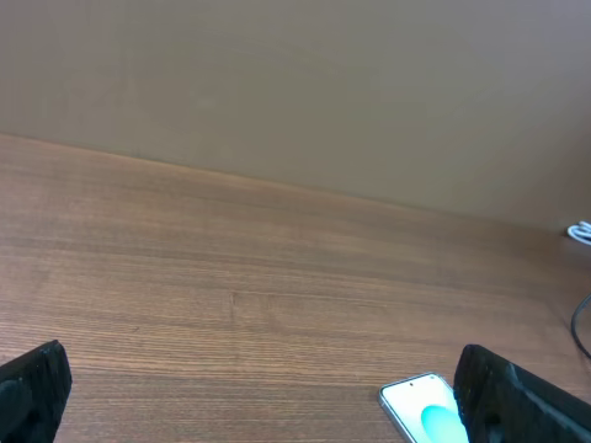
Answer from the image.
Question: What's the range from the camera to the surface at (x=312, y=126) in cm? No need to be exact.
Answer: 61 cm

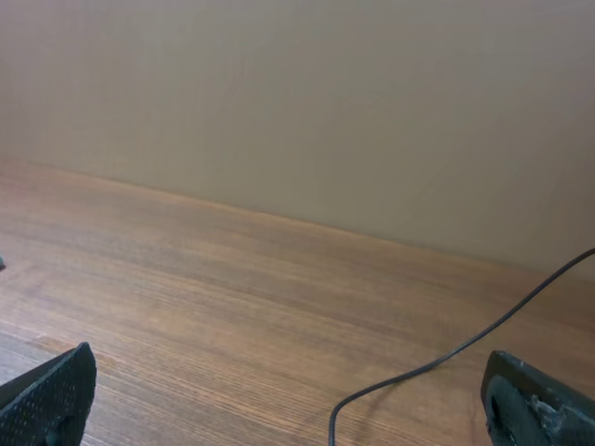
Question: What's the range from the camera to the surface at (x=586, y=104) in cm? No need to be exact.
Answer: 50 cm

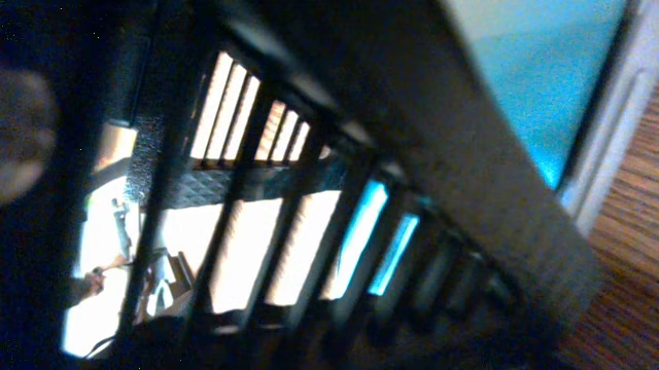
Question: What's the range from the camera to the surface at (x=588, y=116) in cm? No need to be exact.
Answer: 7 cm

